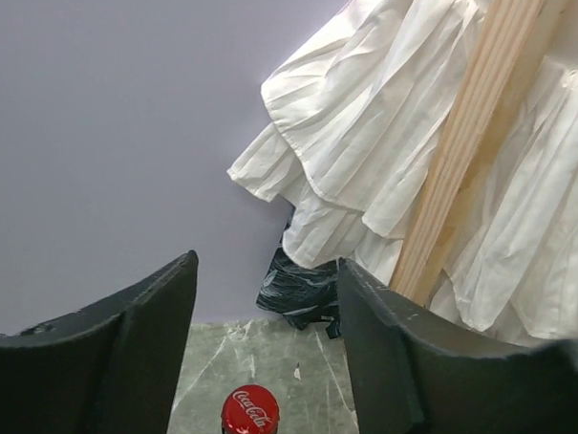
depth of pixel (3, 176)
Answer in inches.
14.8
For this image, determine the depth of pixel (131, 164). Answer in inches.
15.4
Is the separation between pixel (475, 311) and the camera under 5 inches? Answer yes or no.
No
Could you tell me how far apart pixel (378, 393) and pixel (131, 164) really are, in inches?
14.5
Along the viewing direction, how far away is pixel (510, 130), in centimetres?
25.2
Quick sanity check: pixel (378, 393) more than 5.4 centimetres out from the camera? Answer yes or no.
Yes
